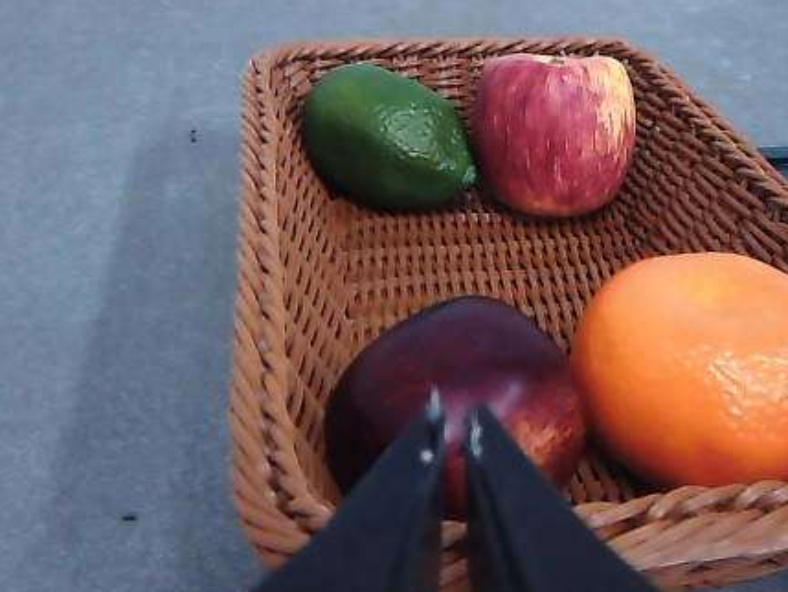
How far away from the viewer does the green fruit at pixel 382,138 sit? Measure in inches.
13.6 in
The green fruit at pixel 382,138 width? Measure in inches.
3.2 in
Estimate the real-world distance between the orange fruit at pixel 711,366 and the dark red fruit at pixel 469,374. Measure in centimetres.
6.3 cm
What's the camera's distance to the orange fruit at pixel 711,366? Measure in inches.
8.4 in
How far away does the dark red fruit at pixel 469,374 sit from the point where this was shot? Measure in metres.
0.202 m
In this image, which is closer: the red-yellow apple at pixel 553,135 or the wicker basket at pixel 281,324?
The wicker basket
